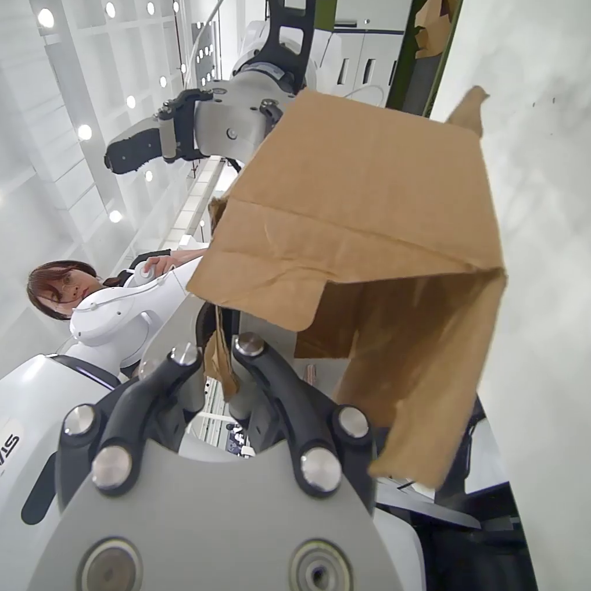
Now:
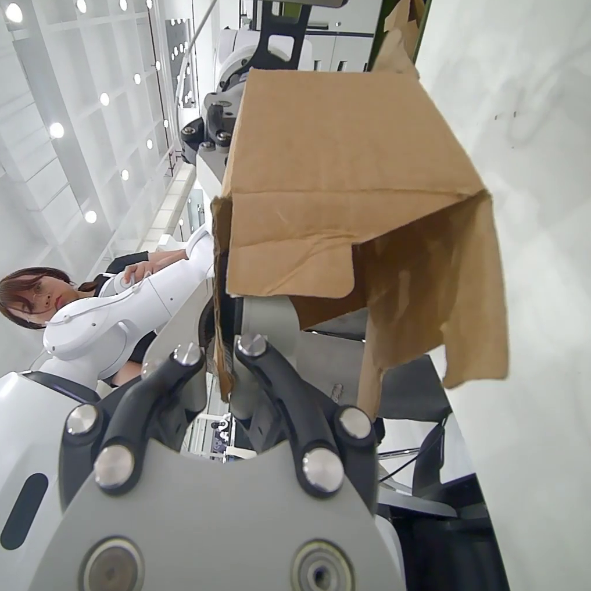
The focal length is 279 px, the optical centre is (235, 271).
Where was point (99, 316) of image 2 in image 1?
[124, 305]
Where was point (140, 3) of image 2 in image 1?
[167, 7]
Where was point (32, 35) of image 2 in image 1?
[63, 40]
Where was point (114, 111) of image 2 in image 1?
[140, 113]
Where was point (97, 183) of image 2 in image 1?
[122, 184]
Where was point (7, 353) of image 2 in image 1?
[32, 345]
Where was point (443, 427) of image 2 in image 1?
[470, 436]
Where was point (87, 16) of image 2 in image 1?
[116, 21]
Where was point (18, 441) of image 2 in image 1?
[43, 420]
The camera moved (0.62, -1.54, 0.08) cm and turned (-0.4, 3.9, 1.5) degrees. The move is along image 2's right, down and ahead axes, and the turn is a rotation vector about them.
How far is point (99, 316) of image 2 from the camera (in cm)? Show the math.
Match in image 1: (124, 305)
Lens distortion: small
Corrected for the turn = (124, 305) rotated by (0.4, -3.9, -1.5) degrees = (102, 307)
Disparity in y = 307 - 316 = -9 px, too small to triangulate
Depth by eye ≈ 45.0 cm
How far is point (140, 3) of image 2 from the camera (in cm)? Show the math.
Match in image 1: (167, 7)
Lens distortion: too large to triangulate
Depth by eye ≈ 485.6 cm
